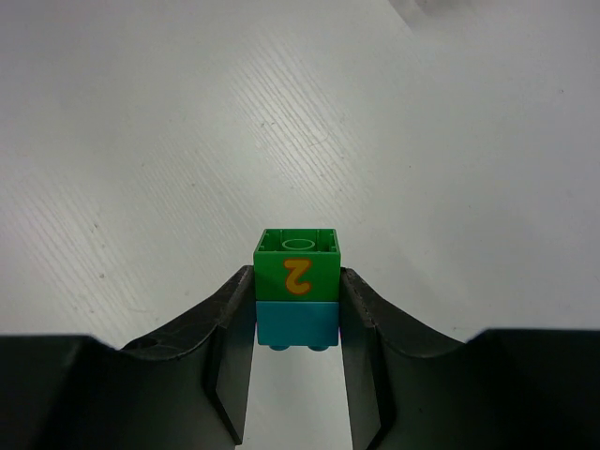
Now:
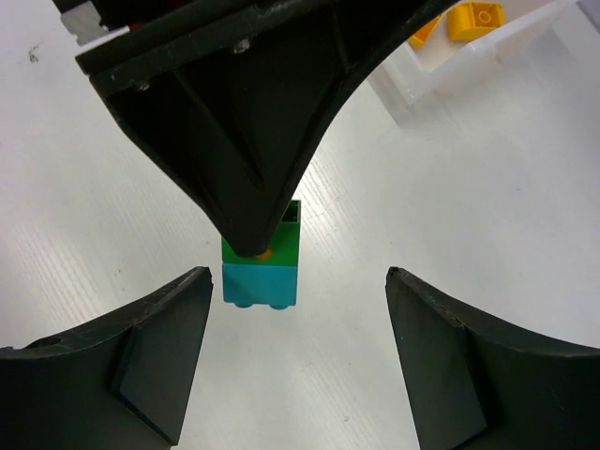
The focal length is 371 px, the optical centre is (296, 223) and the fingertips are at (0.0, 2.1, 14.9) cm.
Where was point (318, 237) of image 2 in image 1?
[322, 168]
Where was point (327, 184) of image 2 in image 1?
[328, 104]
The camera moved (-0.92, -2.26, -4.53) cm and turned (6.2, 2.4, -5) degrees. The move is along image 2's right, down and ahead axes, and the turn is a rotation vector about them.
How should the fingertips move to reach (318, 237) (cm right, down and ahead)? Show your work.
Match in image 1: (322, 168)
Lens distortion: small
Without the rotation = (322, 168) rotated by (-6.2, -2.4, 5) degrees = (309, 210)
Disparity in y = 210 - 237 = -27 px
Pixels from centre = 210 - 223 = -13 px
Depth = (focal length * move down - pixels from centre * move ahead) / disparity = (371 * (-2.26) - (-13) * (-4.53)) / (-27) = (-838.46 - 58.89) / (-27) = -897.35 / (-27) = 33.2 cm
Right of the camera = (x - centre x) * depth / focal length = (318 - 296) * 33.2 / 371 = 2.0 cm
Down from the camera = (y - centre y) * depth / focal length = (237 - 223) * 33.2 / 371 = 1.3 cm
Offset = (right, down, depth) - fingertips = (2.0, 1.3, 33.2) - (0.0, 2.1, 14.9) = (2.0, -0.8, 18.3) cm
Between the fingers? no
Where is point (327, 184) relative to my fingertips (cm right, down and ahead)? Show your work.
Match in image 1: (328, 104)
Lens distortion: small
Without the rotation = (328, 104) rotated by (-6.2, -2.4, 5) degrees = (320, 150)
Disparity in y = 150 - 184 = -34 px
Pixels from centre = 150 - 223 = -73 px
Depth = (focal length * move down - pixels from centre * move ahead) / disparity = (371 * (-2.26) - (-73) * (-4.53)) / (-34) = (-838.46 - 330.69) / (-34) = -1169.15 / (-34) = 34.4 cm
Right of the camera = (x - centre x) * depth / focal length = (327 - 296) * 34.4 / 371 = 2.9 cm
Down from the camera = (y - centre y) * depth / focal length = (184 - 223) * 34.4 / 371 = -3.6 cm
Offset = (right, down, depth) - fingertips = (2.9, -3.6, 34.4) - (0.0, 2.1, 14.9) = (2.9, -5.7, 19.5) cm
Between the fingers? no
